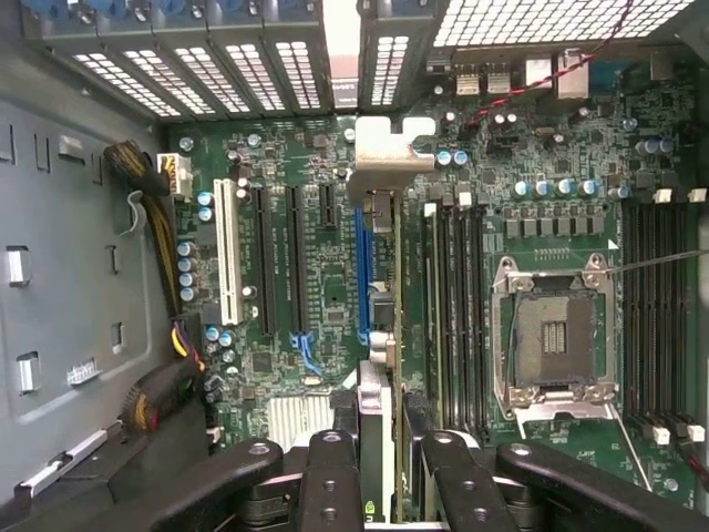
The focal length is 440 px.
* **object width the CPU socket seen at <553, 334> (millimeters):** 77
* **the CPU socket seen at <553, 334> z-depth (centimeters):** 27
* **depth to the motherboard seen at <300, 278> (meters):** 0.26
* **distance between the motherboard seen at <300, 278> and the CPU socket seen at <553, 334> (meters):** 0.16
